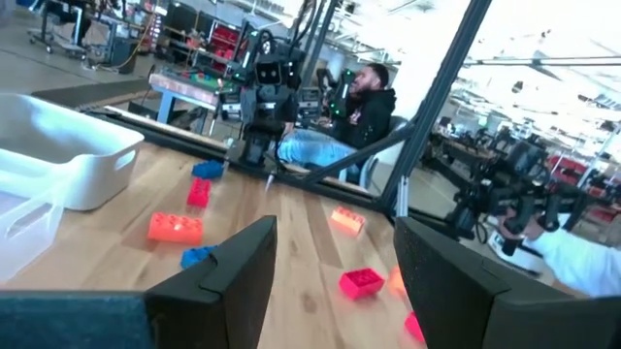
Which horizontal and vertical shift centers the end effector on the blue block near (190,253)? No need to be exact. Reply in plain English.
Answer:
15 centimetres to the left and 15 centimetres down in the gripper's frame.
Which horizontal and vertical shift centers the end effector on the red block near (361,282)? No need to be exact. Reply in plain English.
Answer:
6 centimetres to the right and 23 centimetres down in the gripper's frame.
Compute the distance along the gripper's forward axis from the finger tips to the red block near (361,282). No need to be exact. Tell me briefly.
Answer:
Around 26 centimetres to go.
How far in front of the tool tip does the blue block near (190,253) sit along the tool axis, ignoring sideways offset? No need to be exact. Tell me briefly.
Answer:
About 22 centimetres along the axis.
